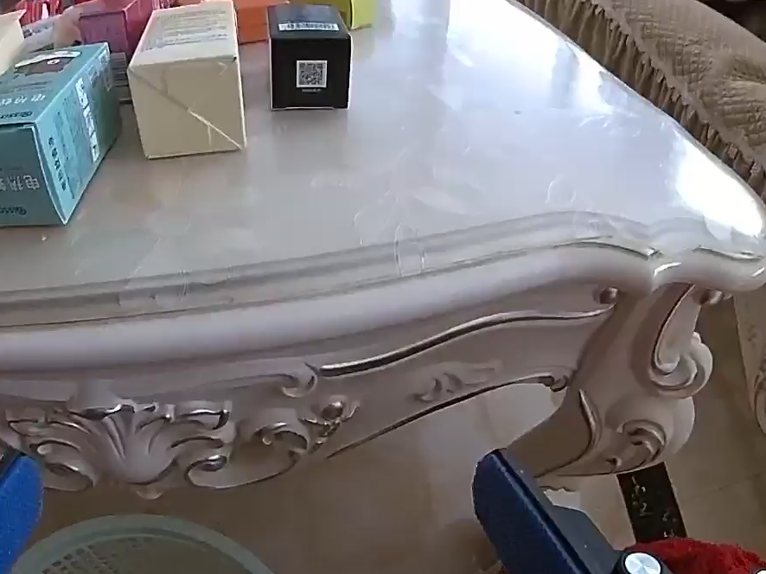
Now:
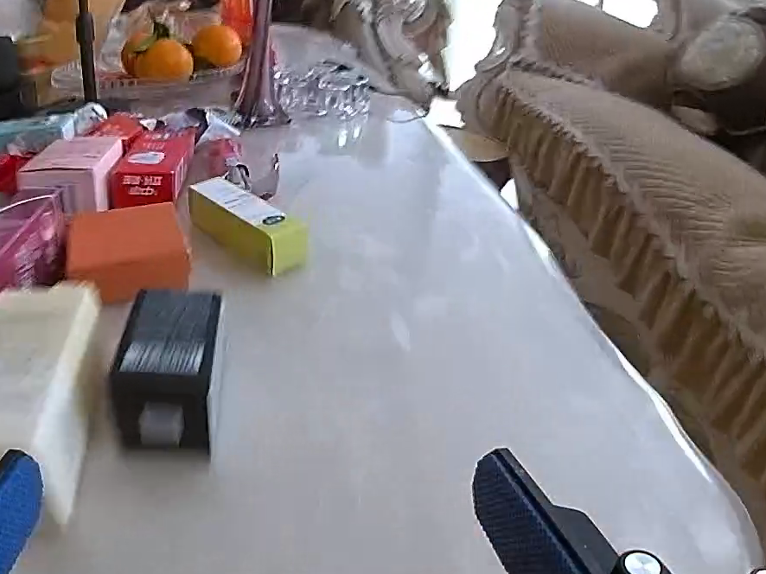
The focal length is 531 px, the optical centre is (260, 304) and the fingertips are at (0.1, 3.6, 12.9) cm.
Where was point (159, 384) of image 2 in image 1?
[311, 39]
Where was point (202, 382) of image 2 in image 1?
[343, 37]
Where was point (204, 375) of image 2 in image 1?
[343, 34]
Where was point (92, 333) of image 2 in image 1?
[236, 33]
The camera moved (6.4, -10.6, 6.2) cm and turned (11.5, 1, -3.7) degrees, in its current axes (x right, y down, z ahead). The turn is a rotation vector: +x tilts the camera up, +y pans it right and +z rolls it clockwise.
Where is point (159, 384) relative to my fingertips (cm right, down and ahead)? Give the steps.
In image 1: (311, 39)
Lens distortion: too large to triangulate
Depth: about 18.8 cm
Right of the camera = (x - centre x) * depth / focal length = (159 - 260) * 18.8 / 531 = -3.6 cm
Down from the camera = (y - centre y) * depth / focal length = (384 - 304) * 18.8 / 531 = 2.8 cm
Offset = (right, down, depth) - fingertips = (-3.6, 2.8, 18.8) - (0.1, 3.6, 12.9) = (-3.7, -0.8, 5.9) cm
Between the fingers? no
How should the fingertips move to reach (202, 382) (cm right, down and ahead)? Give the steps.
In image 1: (343, 37)
Lens distortion: too large to triangulate
Depth: about 18.9 cm
Right of the camera = (x - centre x) * depth / focal length = (202 - 260) * 18.9 / 531 = -2.1 cm
Down from the camera = (y - centre y) * depth / focal length = (382 - 304) * 18.9 / 531 = 2.8 cm
Offset = (right, down, depth) - fingertips = (-2.1, 2.8, 18.9) - (0.1, 3.6, 12.9) = (-2.2, -0.8, 6.0) cm
Between the fingers? no
